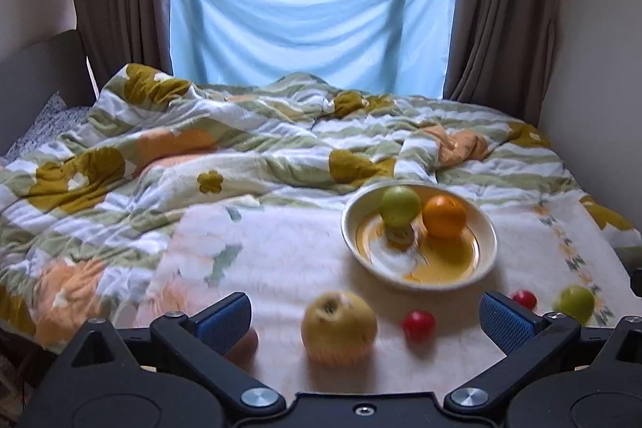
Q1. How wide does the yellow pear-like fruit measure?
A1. about 6.7 cm

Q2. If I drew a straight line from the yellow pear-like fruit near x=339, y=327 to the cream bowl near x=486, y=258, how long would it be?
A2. about 20.8 cm

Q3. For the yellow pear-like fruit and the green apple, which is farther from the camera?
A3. the green apple

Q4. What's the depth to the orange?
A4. about 42.8 cm

